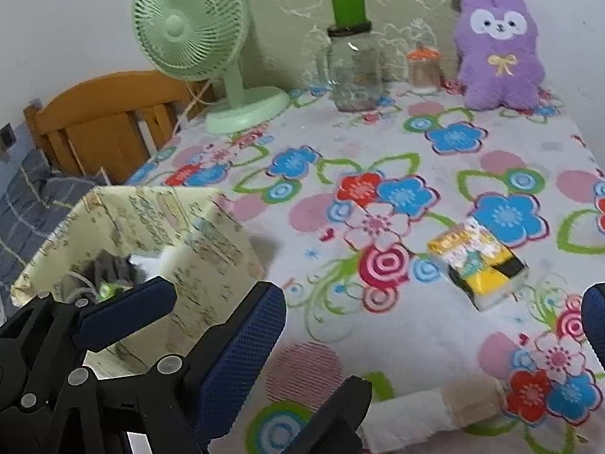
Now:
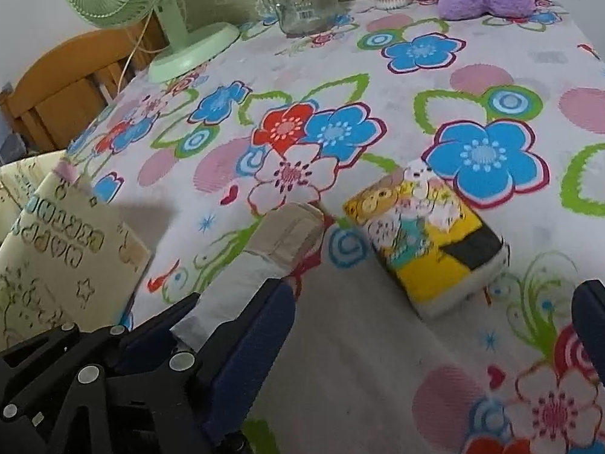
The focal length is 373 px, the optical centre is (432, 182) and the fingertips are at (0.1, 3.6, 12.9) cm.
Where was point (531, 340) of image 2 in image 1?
[542, 319]
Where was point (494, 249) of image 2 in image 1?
[520, 268]
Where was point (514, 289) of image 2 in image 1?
[530, 293]
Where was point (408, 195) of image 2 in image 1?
[468, 238]
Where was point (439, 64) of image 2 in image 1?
[471, 149]
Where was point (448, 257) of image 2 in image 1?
[496, 271]
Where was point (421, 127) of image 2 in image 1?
[464, 196]
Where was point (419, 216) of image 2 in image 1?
[476, 250]
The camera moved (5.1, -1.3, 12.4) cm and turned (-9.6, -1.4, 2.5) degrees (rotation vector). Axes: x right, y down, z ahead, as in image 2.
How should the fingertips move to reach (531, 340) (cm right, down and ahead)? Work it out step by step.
Match in image 1: (542, 319)
Lens distortion: noticeable, but triangulation still works here
With the camera's turn undone = (542, 319) rotated by (9.6, 1.4, -2.5) degrees = (551, 248)
Disparity in y = 248 - 340 = -92 px
Pixels from centre = 248 - 182 = 66 px
Depth = (focal length * move down - pixels from centre * move ahead) / disparity = (373 * (-1.3) - 66 * 12.4) / (-92) = (-484.9 - 818.4) / (-92) = -1303.3 / (-92) = 14.2 cm
Right of the camera ≈ 4.1 cm
Down from the camera ≈ 6.6 cm
From the fingertips = (right, down, depth) - fingertips = (4.1, 6.6, 14.2) - (0.1, 3.6, 12.9) = (4.0, 3.0, 1.3) cm
If I closed now, would that point be between the fingertips? no
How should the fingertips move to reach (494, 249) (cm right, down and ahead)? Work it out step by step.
Match in image 1: (520, 268)
Lens distortion: too large to triangulate
Depth by eye ≈ 16.0 cm
Right of the camera = (x - centre x) * depth / focal length = (494 - 432) * 16.0 / 373 = 2.7 cm
Down from the camera = (y - centre y) * depth / focal length = (249 - 182) * 16.0 / 373 = 2.9 cm
From the fingertips = (right, down, depth) - fingertips = (2.7, 2.9, 16.0) - (0.1, 3.6, 12.9) = (2.6, -0.7, 3.1) cm
If I closed now, would that point be between the fingertips? no
